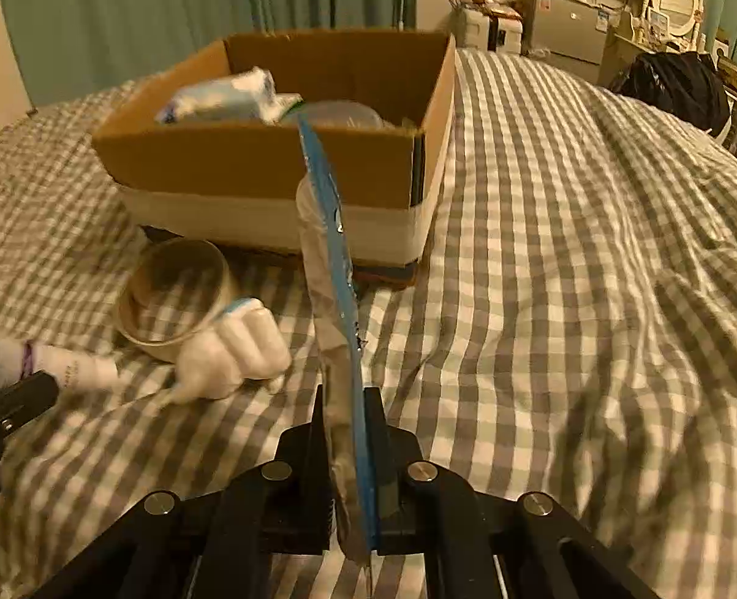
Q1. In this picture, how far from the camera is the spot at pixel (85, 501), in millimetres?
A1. I'd say 132 millimetres.

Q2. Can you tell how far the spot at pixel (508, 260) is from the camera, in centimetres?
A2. 23.0 centimetres.

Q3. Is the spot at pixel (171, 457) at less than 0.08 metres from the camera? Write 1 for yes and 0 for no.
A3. 0

